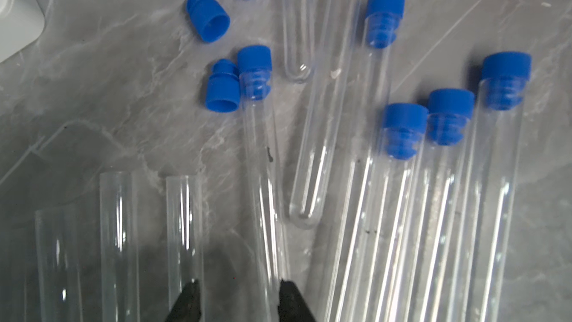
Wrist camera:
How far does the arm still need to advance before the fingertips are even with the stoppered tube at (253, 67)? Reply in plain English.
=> Only counting the approach direction, the stoppered tube at (253, 67) is forward of the fingertip plane by 61 mm.
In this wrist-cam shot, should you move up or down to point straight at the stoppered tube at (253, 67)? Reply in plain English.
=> As shown by the wrist cam, the gripper reaches the stoppered tube at (253, 67) in aim by moving up.
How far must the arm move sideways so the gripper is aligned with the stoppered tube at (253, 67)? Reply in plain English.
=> The lateral shift required before the jaws line up with the stoppered tube at (253, 67) is 4 mm right.
